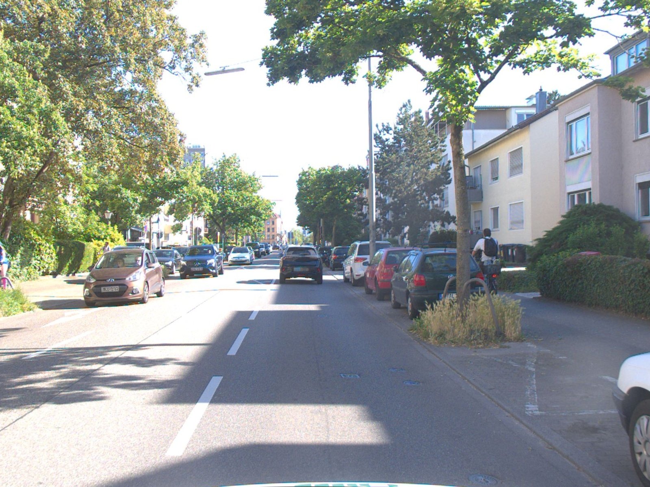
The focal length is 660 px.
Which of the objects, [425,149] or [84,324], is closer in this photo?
[84,324]

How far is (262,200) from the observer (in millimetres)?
73525

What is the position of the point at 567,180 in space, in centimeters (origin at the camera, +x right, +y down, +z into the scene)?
(1126, -279, 3071)

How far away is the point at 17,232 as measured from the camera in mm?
26473

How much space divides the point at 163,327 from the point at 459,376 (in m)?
6.47

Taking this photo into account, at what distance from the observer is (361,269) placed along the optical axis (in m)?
24.5

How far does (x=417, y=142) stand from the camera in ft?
156

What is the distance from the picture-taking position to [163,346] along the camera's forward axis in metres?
10.0

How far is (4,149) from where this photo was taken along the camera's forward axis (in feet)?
48.5

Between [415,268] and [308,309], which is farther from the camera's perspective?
[308,309]

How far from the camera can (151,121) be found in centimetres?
2578

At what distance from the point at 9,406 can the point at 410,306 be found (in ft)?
29.1

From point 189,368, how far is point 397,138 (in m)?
41.5

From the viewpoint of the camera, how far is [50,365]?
28.6ft

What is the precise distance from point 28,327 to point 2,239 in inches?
542

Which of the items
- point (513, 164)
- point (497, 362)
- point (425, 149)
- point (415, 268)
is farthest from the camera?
point (425, 149)

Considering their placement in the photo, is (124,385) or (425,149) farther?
(425,149)

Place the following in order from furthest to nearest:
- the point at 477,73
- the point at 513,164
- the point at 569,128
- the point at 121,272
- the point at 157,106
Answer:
the point at 513,164 > the point at 569,128 > the point at 157,106 > the point at 121,272 > the point at 477,73

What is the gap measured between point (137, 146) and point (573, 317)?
21859 mm

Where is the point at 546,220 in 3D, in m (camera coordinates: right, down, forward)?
(12.83, -1.28, 38.25)

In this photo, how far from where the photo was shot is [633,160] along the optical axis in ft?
87.9

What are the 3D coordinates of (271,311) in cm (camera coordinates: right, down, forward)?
(-127, 155, 1568)

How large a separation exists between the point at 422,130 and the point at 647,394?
43360 millimetres
